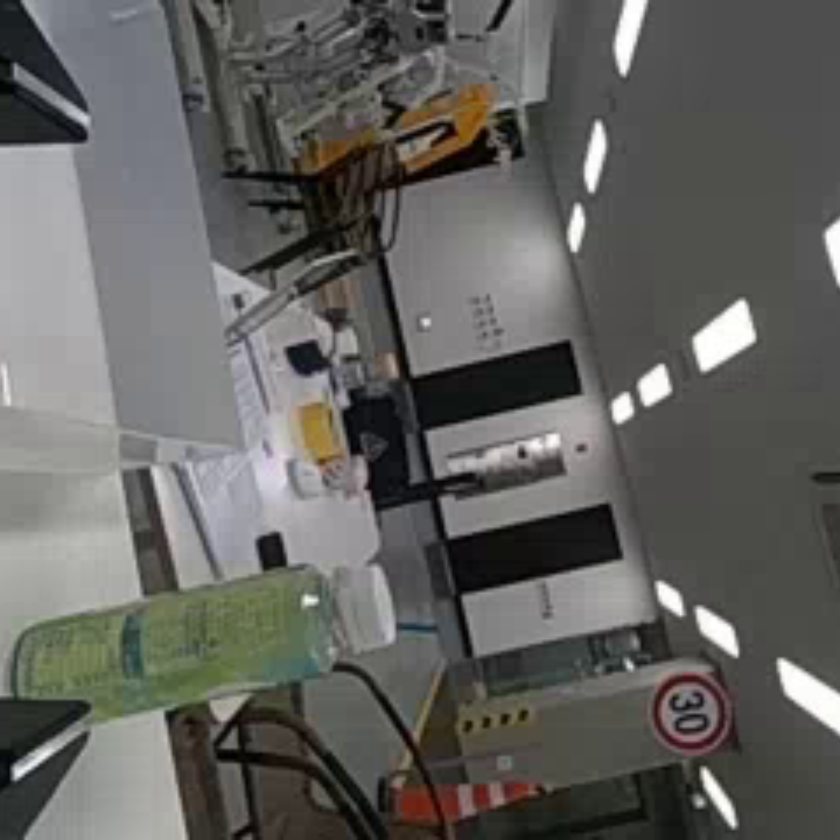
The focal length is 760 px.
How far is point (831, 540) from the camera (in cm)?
356.9
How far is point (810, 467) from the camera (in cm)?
364.8
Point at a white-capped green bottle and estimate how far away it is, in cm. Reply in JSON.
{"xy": [194, 645], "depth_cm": 34.8}
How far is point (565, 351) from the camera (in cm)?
714.5
